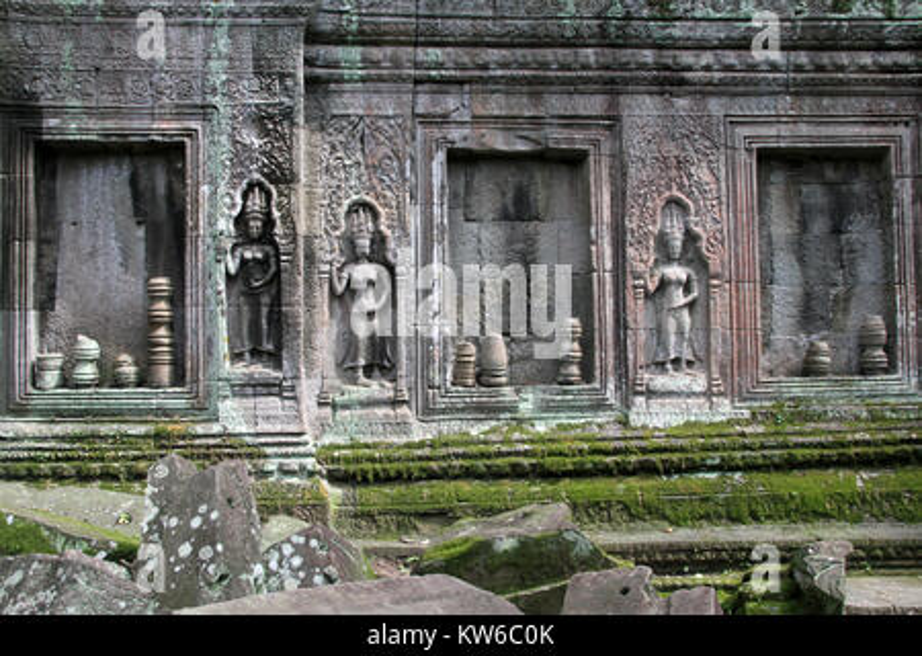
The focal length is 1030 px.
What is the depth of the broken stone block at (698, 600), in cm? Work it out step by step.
Edges: (667, 603), (720, 604)
Real size ≈ 23.6 cm
Size in the image = √((720 - 667)² + (604 - 603)²) = 53 px
Depth = focal length × real size / size in the image = 1030 × 23.6 / 53 = 458.6 cm
